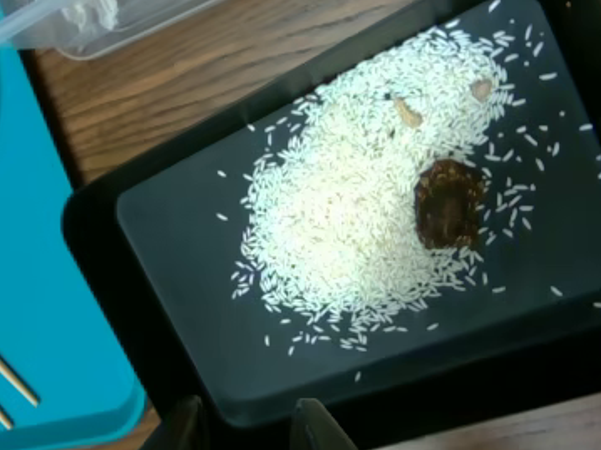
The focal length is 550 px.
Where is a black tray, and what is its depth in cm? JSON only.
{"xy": [521, 355], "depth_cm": 27.7}
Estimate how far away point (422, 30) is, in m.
0.252
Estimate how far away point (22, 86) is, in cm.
31.6
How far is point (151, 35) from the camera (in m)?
0.297
